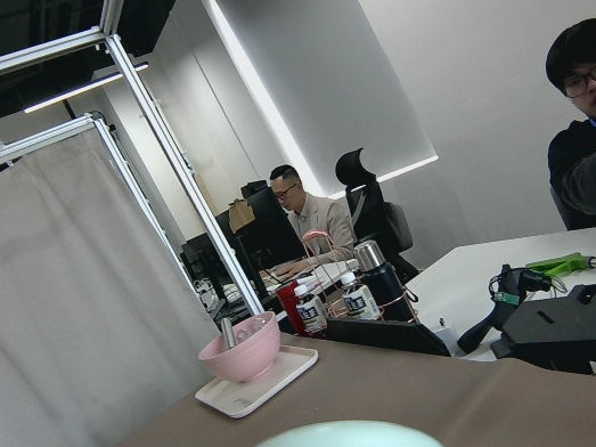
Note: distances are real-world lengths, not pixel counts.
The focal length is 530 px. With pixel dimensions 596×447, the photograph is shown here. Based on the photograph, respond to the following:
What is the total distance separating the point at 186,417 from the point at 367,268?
0.52 meters

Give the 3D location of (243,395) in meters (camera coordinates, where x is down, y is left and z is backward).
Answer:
(0.363, 0.116, -1.126)

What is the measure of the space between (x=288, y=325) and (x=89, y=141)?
3.426ft

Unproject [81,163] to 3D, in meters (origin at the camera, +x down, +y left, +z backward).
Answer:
(-0.218, 0.788, -1.919)

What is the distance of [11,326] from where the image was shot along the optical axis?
5.723ft

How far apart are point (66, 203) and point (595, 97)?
1671 millimetres

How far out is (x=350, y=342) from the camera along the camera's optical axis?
1.11 metres

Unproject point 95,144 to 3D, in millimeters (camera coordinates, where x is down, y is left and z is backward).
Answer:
(-294, 750, -1949)

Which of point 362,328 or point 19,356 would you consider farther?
point 19,356

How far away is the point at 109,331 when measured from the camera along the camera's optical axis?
1855mm

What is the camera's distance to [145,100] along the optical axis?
140.4 centimetres

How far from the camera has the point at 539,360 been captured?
2.275 ft

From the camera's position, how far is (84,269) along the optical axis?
185.9cm

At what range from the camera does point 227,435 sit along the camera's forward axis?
97.6 centimetres

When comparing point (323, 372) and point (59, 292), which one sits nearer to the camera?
point (323, 372)

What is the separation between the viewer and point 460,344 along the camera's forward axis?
103.2cm

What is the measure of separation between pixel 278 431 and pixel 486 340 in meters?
0.44

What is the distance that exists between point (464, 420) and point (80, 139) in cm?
171.9

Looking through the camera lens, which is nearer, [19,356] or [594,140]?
[594,140]

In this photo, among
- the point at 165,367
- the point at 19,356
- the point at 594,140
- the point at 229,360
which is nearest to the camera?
the point at 229,360

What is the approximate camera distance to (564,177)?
50.34 inches

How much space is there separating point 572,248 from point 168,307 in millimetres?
1353

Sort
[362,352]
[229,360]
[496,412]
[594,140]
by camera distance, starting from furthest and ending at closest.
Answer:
1. [594,140]
2. [229,360]
3. [362,352]
4. [496,412]
